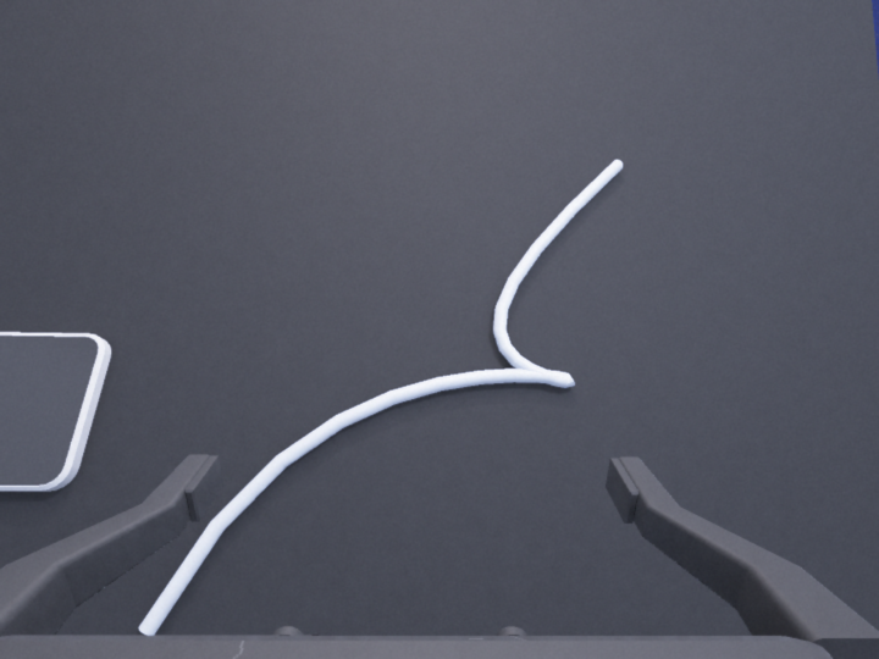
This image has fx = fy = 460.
In the pointing direction, the distance still to close between the jaws and the spot at pixel (20, 111) is 21 centimeters.
In the pointing direction, the distance still to close between the jaws and the spot at pixel (147, 87) is 23 centimeters.
In the pointing direction, the distance still to close between the jaws and the spot at pixel (845, 588) is 4 centimeters.
